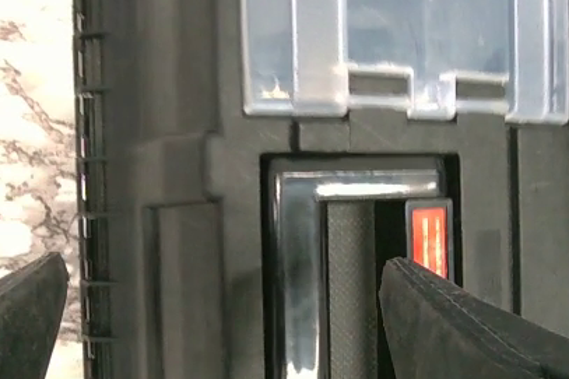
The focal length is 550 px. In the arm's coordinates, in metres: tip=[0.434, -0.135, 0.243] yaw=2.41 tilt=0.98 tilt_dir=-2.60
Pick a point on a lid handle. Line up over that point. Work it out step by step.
Lid handle: pixel (365, 336)
Spot straight below the gripper: (193, 264)
Offset right in the picture ≈ 0.064 m
Offset up in the picture ≈ -0.028 m
Picture right, in the arm's axes = (cos(yaw), sin(yaw)) = (cos(2.41), sin(2.41)) = (-0.744, 0.668)
Picture up, in the arm's axes = (-sin(yaw), cos(yaw)) = (-0.668, -0.744)
Move = offset right * picture right + offset up * picture up = 0.064 * (-0.744, 0.668) + (-0.028) * (-0.668, -0.744) = (-0.029, 0.064) m
New position = tip + move = (0.434, -0.135) + (-0.029, 0.064) = (0.405, -0.071) m
Length of the move = sqrt((-0.029)^2 + 0.064^2) = 0.070 m
Lined up already (within 0.02 m)? 0.070 >= 0.02, so no
